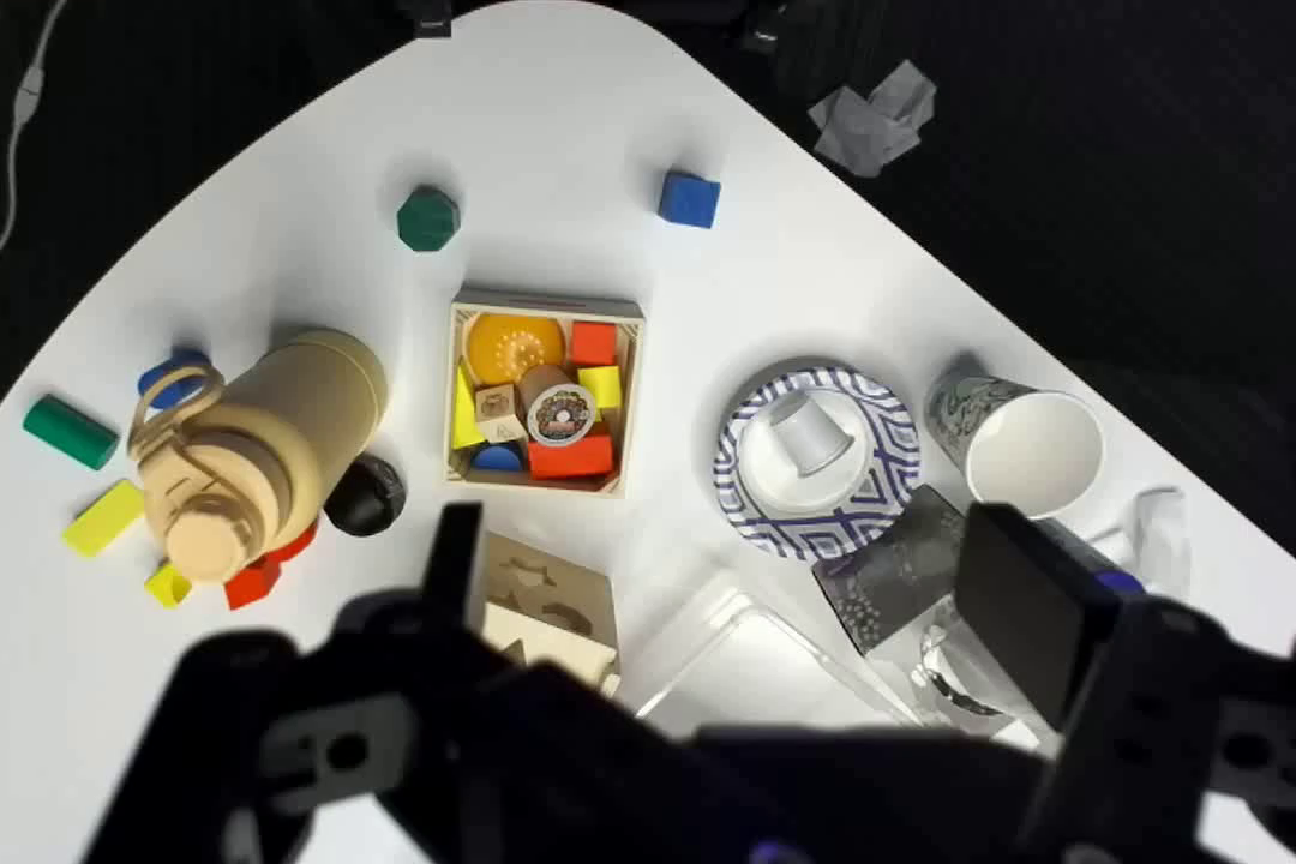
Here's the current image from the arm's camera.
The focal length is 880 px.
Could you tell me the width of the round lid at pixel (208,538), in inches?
1.5 in
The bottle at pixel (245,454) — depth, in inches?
17.4 in
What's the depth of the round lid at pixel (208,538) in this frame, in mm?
424 mm
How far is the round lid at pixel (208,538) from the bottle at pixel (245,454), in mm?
46 mm
